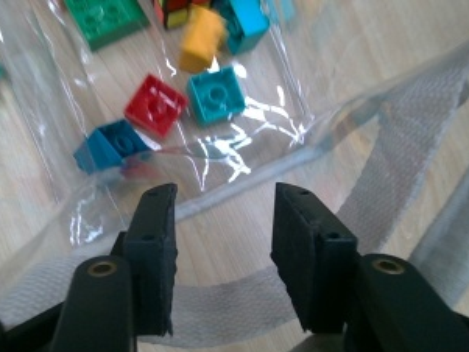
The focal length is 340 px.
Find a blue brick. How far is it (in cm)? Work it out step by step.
Location: (212, 88)
Opposite edges: (207, 72), (224, 119)
Size in the image = sqrt((224 - 207)^2 + (119 - 72)^2) = 50 px
Real size: about 3.4 cm
Distance from the camera = focal length * real size / size in the image = 340 * 3.4 / 50 = 23.1 cm
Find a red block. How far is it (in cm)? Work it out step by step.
Location: (158, 105)
Opposite edges: (142, 128), (169, 86)
Size in the image = sqrt((169 - 142)^2 + (128 - 86)^2) = 50 px
Real size: about 3.3 cm
Distance from the camera = focal length * real size / size in the image = 340 * 3.3 / 50 = 22.4 cm
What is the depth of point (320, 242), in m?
0.072
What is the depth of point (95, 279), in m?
0.065
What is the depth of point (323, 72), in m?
0.272
